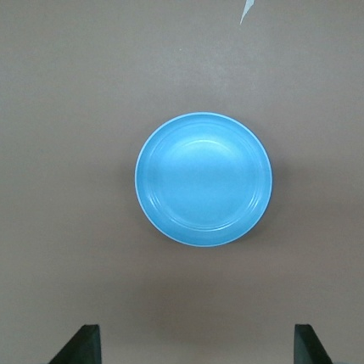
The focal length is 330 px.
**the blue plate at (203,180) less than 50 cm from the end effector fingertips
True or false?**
true

